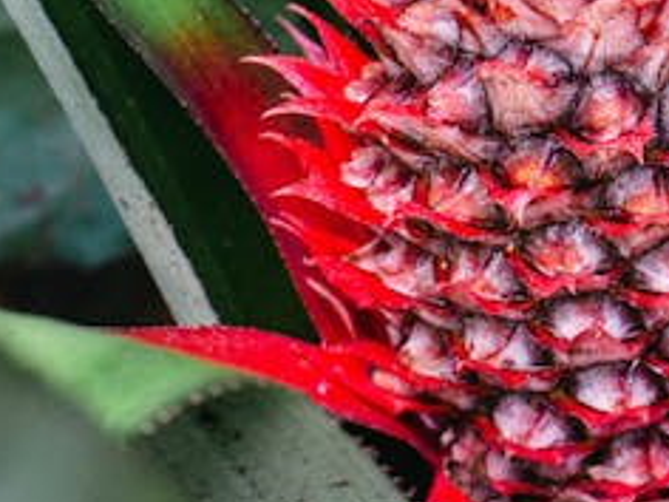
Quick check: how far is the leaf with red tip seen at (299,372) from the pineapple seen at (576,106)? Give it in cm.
6.7 centimeters
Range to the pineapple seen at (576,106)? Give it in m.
0.519 meters
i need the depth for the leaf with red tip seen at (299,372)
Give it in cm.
53.0 centimeters
